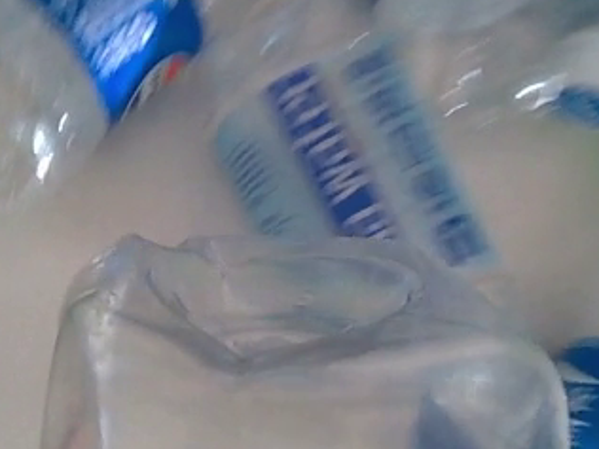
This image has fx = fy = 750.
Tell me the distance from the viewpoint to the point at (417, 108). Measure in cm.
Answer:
I'd say 23.1 cm.
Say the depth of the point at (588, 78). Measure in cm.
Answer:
It's roughly 26.0 cm from the lens.
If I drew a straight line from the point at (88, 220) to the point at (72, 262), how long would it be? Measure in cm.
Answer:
My estimate is 1.5 cm.
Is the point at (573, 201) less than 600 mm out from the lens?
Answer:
yes
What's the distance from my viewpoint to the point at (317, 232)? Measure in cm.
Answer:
The depth is 21.2 cm.
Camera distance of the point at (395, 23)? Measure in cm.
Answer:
25.3 cm.
